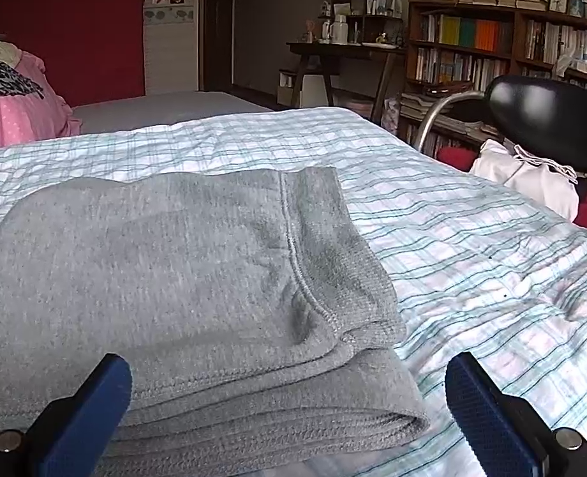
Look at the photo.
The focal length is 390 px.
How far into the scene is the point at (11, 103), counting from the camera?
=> It's 84.2 cm away.
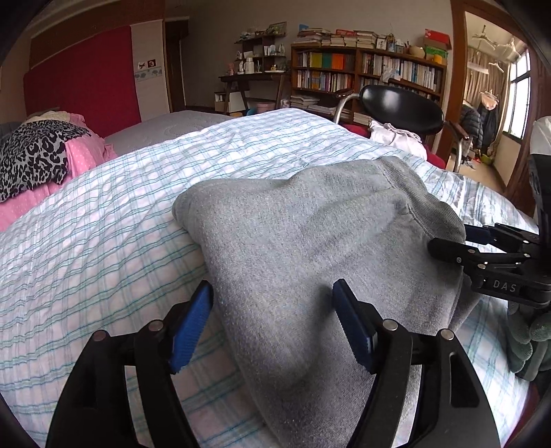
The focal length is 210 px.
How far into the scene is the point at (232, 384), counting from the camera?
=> It's 12.0 cm away.
